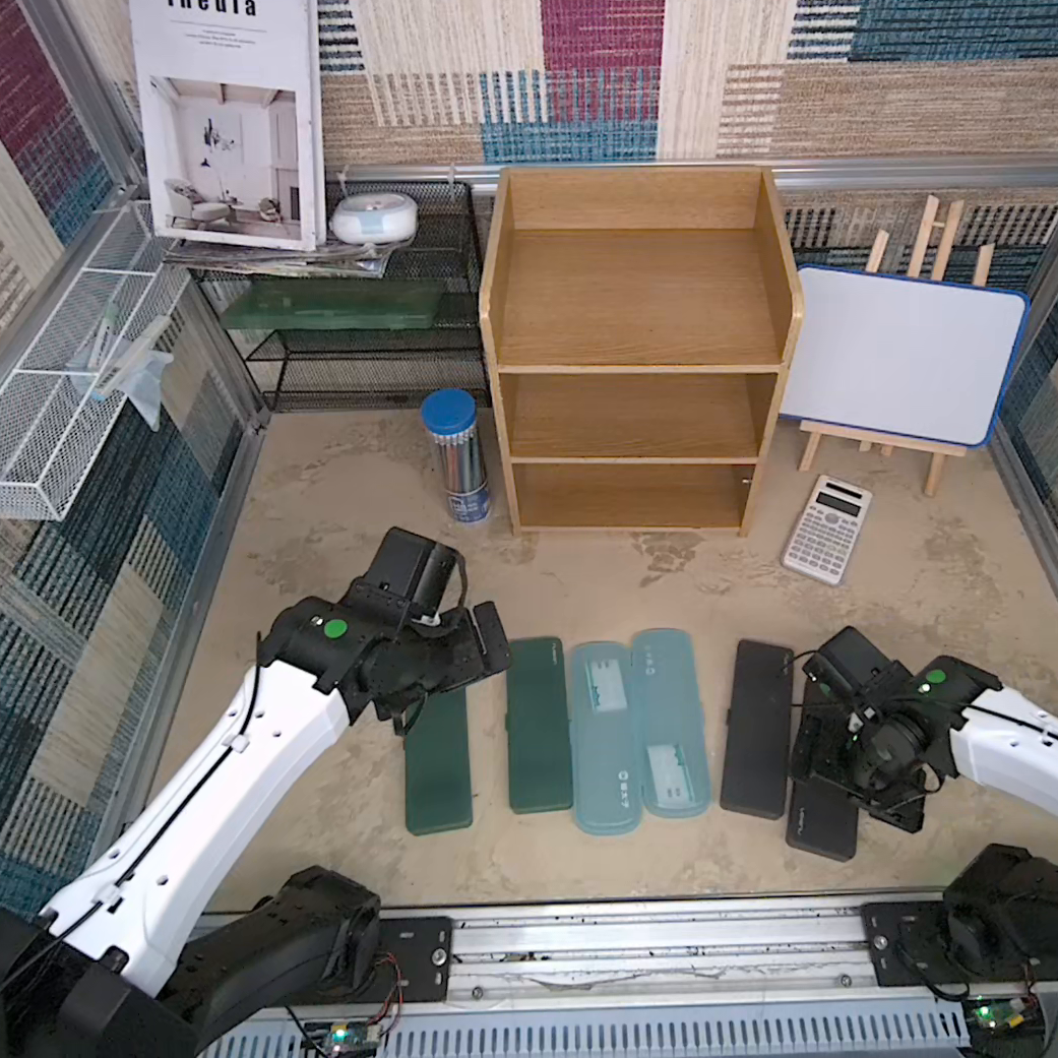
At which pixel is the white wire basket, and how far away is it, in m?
(18, 461), 0.708 m
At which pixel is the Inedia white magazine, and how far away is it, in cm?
(234, 92), 79.5 cm
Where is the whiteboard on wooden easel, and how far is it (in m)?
(921, 361), 1.011 m
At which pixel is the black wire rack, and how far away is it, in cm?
(419, 330), 95.9 cm
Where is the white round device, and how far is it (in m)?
(364, 219), 0.875 m
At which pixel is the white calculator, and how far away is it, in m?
(824, 541), 1.042 m
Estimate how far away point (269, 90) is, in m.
0.79
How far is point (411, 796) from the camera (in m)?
0.83
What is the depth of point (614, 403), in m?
1.00
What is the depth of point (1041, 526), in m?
1.13
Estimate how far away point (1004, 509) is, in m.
1.10
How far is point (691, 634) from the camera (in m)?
0.97
